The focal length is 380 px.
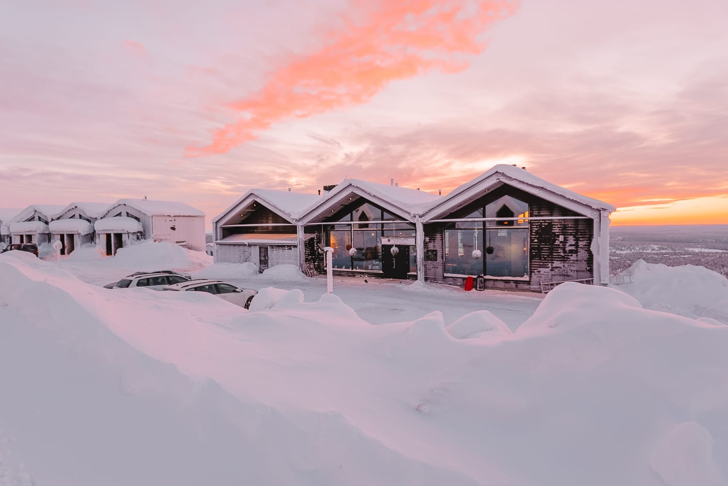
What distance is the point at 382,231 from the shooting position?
24.5 meters

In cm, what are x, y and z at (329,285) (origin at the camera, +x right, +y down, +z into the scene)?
(-154, 189, 1689)

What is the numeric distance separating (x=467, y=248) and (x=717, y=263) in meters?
30.8

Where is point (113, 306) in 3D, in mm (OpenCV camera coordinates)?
(-3985, 996, 5994)

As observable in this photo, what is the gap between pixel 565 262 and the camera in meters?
19.0

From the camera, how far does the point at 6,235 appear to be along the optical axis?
4392 centimetres

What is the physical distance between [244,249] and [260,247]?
5.29 feet

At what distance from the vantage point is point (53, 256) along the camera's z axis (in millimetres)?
36809

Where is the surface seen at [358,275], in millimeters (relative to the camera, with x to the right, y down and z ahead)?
(-414, 2123, 25430)

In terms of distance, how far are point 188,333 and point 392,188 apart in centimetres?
2565

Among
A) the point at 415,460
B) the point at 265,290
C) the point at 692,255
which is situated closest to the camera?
the point at 415,460

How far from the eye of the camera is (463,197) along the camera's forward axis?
20.3 metres

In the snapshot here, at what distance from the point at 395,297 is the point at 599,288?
42.1ft

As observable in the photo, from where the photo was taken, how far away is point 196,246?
42219mm

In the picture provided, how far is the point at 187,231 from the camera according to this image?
40.6 meters

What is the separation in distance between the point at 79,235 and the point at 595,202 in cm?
4518

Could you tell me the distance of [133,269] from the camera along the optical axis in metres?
29.1

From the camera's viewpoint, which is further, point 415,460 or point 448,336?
point 448,336

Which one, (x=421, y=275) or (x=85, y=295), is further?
(x=421, y=275)

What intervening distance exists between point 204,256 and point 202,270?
988 cm

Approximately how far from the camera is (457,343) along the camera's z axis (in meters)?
5.97

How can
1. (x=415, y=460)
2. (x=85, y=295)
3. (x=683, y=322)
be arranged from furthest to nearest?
1. (x=85, y=295)
2. (x=683, y=322)
3. (x=415, y=460)

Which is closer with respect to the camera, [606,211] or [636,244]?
[606,211]
